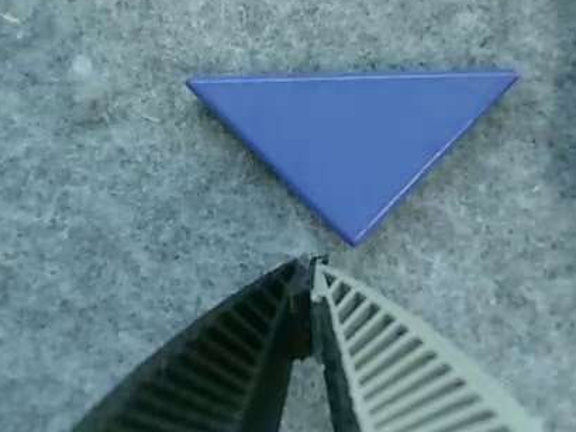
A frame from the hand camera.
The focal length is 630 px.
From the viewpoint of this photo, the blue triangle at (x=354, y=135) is 118 mm away.
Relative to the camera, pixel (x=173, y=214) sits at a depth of 130 mm.
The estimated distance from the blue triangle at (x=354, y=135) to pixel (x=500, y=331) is 48 mm.
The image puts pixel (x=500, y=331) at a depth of 123 mm.
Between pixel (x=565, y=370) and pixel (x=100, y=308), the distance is 92 mm.
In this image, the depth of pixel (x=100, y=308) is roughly 132 mm.
